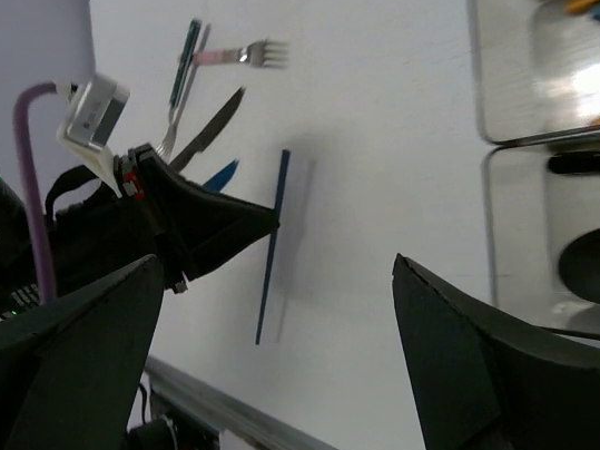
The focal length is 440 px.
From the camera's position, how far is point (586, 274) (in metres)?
0.20

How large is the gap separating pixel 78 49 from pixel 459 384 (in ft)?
3.19

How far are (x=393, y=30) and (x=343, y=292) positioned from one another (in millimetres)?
199

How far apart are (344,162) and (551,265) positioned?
16.4 cm

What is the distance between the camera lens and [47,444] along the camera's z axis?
8.0cm

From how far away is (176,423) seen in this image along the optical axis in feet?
2.05

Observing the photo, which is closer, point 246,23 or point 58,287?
point 58,287

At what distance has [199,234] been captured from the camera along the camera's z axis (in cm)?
32.3

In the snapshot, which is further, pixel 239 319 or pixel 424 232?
pixel 239 319

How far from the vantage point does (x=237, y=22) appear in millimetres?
440

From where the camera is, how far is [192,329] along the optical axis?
1.921 ft

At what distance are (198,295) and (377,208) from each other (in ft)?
1.05

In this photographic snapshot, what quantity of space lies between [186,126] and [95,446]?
0.49 metres

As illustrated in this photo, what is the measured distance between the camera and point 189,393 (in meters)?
0.61

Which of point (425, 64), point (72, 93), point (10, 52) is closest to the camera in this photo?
point (72, 93)

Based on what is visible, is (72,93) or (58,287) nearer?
(72,93)

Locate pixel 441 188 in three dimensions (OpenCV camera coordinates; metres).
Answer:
(0.090, -0.023, 0.279)

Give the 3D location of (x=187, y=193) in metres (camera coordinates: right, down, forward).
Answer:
(-0.080, -0.023, 0.308)

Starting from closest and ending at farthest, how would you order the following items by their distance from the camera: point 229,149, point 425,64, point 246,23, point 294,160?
point 425,64, point 294,160, point 246,23, point 229,149

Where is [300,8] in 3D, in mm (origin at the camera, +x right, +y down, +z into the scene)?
(0, -185, 367)

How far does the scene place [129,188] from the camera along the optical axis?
28.1cm

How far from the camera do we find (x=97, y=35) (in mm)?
807

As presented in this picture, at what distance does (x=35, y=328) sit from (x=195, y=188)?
0.821ft
